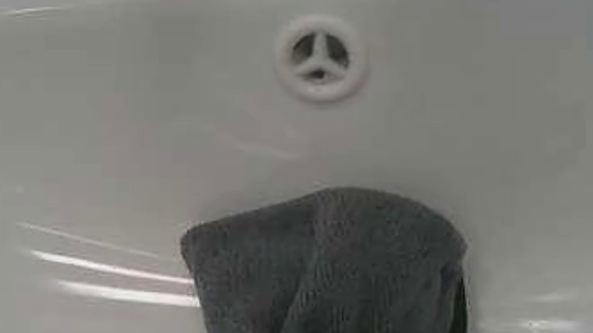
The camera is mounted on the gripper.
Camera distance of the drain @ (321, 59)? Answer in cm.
21.2

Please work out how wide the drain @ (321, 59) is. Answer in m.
0.027

